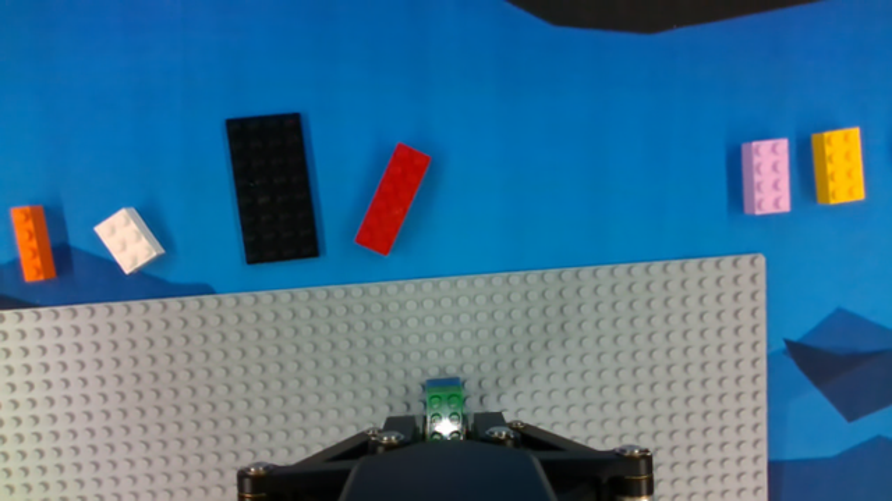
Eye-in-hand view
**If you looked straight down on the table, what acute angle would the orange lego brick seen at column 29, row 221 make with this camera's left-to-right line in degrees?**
81

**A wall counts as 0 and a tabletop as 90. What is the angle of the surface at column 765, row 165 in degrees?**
87

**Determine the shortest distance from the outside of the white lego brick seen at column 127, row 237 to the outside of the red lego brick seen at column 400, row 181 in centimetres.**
8

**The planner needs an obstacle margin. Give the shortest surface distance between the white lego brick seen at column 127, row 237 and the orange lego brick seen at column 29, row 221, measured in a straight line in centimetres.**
2

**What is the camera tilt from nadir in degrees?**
5

